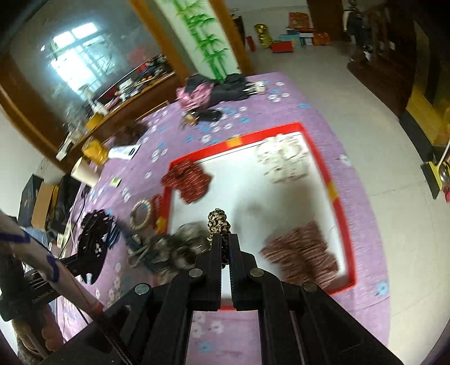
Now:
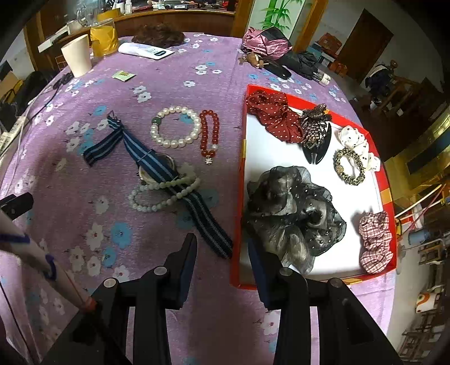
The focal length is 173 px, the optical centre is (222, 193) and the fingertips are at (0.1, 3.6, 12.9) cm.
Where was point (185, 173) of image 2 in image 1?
[147, 243]
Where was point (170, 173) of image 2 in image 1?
[138, 246]
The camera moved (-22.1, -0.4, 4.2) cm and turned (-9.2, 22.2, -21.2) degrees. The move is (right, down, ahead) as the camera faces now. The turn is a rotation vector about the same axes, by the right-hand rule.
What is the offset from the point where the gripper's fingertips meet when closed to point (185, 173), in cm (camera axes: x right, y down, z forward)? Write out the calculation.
Match in image 1: (147, 243)
Lens distortion: too large to triangulate
Depth ≈ 18.3 cm
Right of the camera = (x - centre x) × depth / focal length = (185 - 222) × 18.3 / 173 = -3.9 cm
Down from the camera = (y - centre y) × depth / focal length = (173 - 193) × 18.3 / 173 = -2.1 cm
Offset = (right, down, depth) - fingertips = (-3.9, -2.1, 18.3) - (0.1, 3.6, 12.9) = (-4.0, -5.7, 5.4) cm
Would the fingertips close on that exact spot? no
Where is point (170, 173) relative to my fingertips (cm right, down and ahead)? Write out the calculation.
Match in image 1: (138, 246)
Lens distortion: too large to triangulate
Depth ≈ 16.8 cm
Right of the camera ≈ -5.2 cm
Down from the camera ≈ -2.1 cm
Offset = (right, down, depth) - fingertips = (-5.2, -2.1, 16.8) - (0.1, 3.6, 12.9) = (-5.3, -5.7, 3.9) cm
Would the fingertips close on that exact spot? no
